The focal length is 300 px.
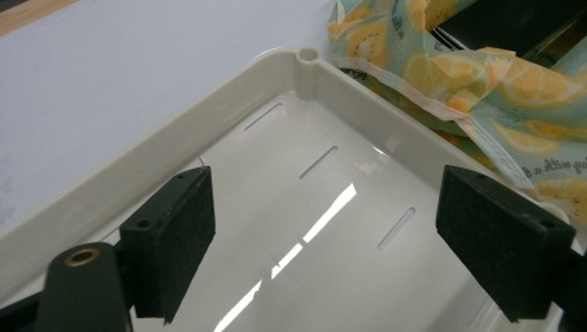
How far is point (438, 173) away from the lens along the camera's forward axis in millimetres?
178

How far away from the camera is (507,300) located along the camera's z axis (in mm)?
72

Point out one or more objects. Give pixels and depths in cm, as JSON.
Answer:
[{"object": "cloth", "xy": [485, 83], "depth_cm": 14.1}, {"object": "tray", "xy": [360, 118], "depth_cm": 20.0}]

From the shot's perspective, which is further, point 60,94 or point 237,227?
point 60,94

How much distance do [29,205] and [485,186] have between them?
9.90 inches

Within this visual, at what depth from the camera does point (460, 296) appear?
160mm

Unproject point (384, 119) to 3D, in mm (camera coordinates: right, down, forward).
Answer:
(57, -28, 184)

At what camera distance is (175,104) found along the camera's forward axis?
9.14 inches

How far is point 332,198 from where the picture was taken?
18.9cm

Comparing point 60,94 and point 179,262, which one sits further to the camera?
point 60,94

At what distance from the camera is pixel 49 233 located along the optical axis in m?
0.162

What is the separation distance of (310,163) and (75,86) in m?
0.206

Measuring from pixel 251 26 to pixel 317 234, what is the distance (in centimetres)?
20.0

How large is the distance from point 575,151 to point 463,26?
0.318 ft

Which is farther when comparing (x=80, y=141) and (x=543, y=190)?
(x=80, y=141)

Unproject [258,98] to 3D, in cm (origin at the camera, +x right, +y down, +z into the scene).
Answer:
(-2.5, -4.9, 22.0)

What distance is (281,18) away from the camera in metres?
0.278

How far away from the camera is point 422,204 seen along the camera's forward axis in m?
0.185
